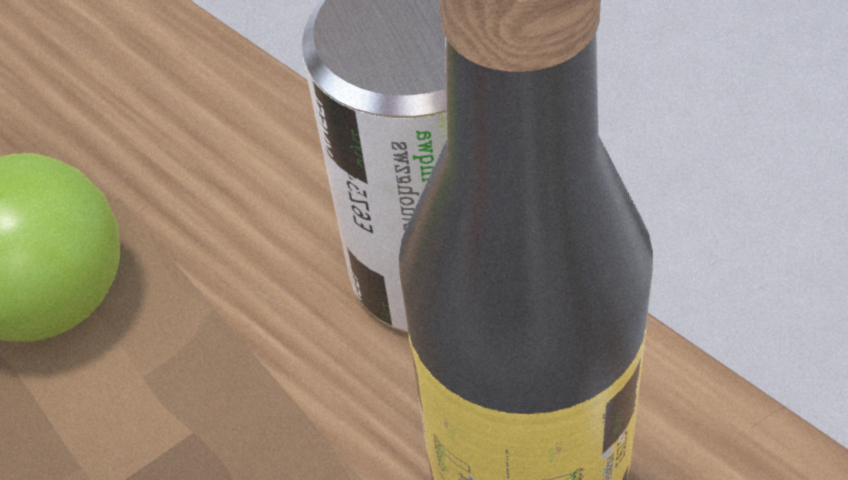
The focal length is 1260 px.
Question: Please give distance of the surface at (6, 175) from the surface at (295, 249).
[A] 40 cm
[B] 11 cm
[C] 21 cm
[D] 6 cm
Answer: [B]

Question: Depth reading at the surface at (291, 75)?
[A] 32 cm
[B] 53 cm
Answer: [B]

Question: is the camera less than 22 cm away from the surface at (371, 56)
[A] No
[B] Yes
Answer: [A]

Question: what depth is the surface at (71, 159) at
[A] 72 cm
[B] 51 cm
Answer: [B]

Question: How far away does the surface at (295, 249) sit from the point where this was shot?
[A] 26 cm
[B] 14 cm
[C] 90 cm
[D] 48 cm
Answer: [D]

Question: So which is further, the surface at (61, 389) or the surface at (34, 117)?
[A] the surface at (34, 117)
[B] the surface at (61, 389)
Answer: [A]

